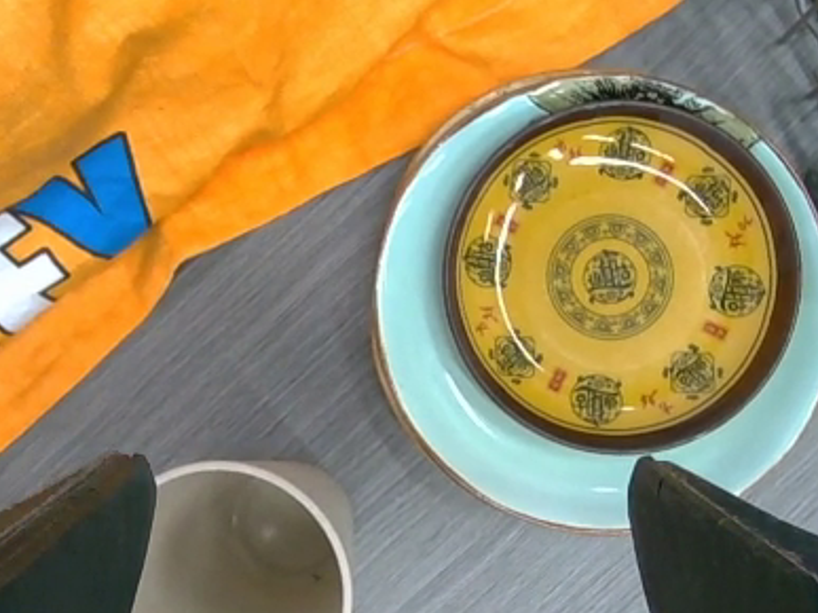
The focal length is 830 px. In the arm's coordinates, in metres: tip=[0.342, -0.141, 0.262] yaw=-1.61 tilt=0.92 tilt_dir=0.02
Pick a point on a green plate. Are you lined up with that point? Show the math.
Green plate: pixel (607, 294)
Going straight down, the gripper lands at: (427, 434)
Offset right in the image: about 0.079 m
Offset up in the image: about 0.061 m
Image right, in the arm's axes = (cos(yaw), sin(yaw)) = (cos(-1.61), sin(-1.61)) = (-0.039, -0.999)
Image up, in the arm's axes = (-sin(yaw), cos(yaw)) = (0.999, -0.039)
Move = offset right * image right + offset up * image up = 0.079 * (-0.039, -0.999) + 0.061 * (0.999, -0.039) = (0.058, -0.081) m
New position = tip + move = (0.342, -0.141) + (0.058, -0.081) = (0.400, -0.222) m
Distance to move = sqrt(0.058^2 + (-0.081)^2) = 0.100 m
Lined up (within 0.02 m)? 0.100 >= 0.02, so no
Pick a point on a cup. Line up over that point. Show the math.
Cup: pixel (237, 590)
Going straight down, the gripper lands at: (427, 434)
Offset right in the image: about -0.083 m
Offset up in the image: about -0.069 m
Image right, in the arm's axes = (cos(yaw), sin(yaw)) = (cos(-1.61), sin(-1.61)) = (-0.039, -0.999)
Image up, in the arm's axes = (-sin(yaw), cos(yaw)) = (0.999, -0.039)
Move = offset right * image right + offset up * image up = -0.083 * (-0.039, -0.999) + (-0.069) * (0.999, -0.039) = (-0.066, 0.086) m
New position = tip + move = (0.342, -0.141) + (-0.066, 0.086) = (0.276, -0.055) m
Distance to move = sqrt((-0.066)^2 + 0.086^2) = 0.108 m
Lined up before the move (within 0.02 m)? 0.108 >= 0.02, so no
